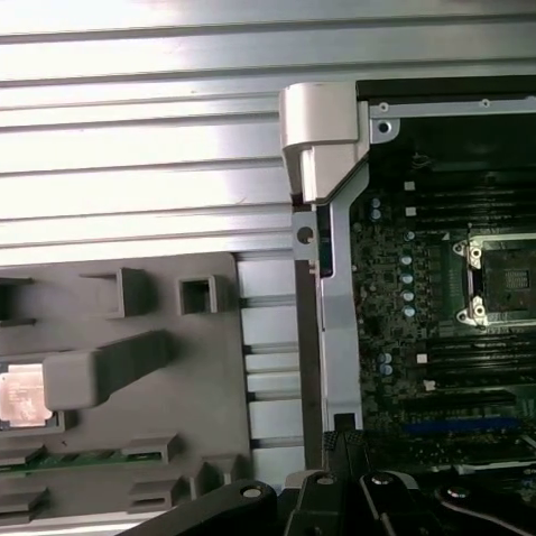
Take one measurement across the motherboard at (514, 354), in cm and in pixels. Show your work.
Real size ≈ 26.1 cm
Edges: (514, 171), (514, 491)
Size in the image = 491 - 171 = 320 px
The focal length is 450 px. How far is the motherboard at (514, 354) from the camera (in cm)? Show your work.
Depth = focal length × real size / size in the image = 450 × 26.1 / 320 = 36.7 cm
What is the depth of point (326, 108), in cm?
21.1
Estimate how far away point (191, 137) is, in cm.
38.0
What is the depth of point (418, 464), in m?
0.290
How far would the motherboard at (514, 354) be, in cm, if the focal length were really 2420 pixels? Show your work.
Depth = focal length × real size / size in the image = 2420 × 26.1 / 320 = 197.4 cm
